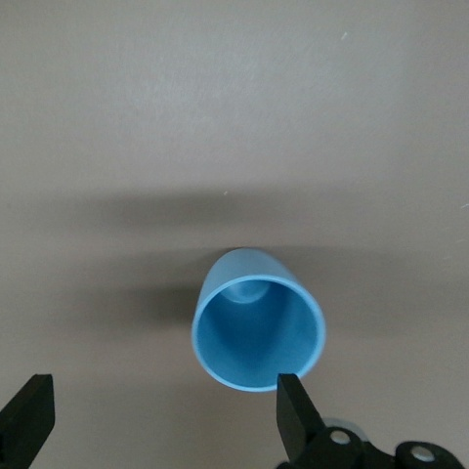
Where in the image do you see the cup, and how far from the camera (in centimetres)? If something is missing from the image, reply NOT_FOUND.
(x=259, y=332), 30.7 centimeters
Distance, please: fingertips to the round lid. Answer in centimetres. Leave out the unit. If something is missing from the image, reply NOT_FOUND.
NOT_FOUND
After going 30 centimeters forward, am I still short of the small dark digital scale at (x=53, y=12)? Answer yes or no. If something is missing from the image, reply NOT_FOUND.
NOT_FOUND
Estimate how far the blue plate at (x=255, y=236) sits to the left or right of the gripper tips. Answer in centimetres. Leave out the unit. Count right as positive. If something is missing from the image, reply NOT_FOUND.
NOT_FOUND
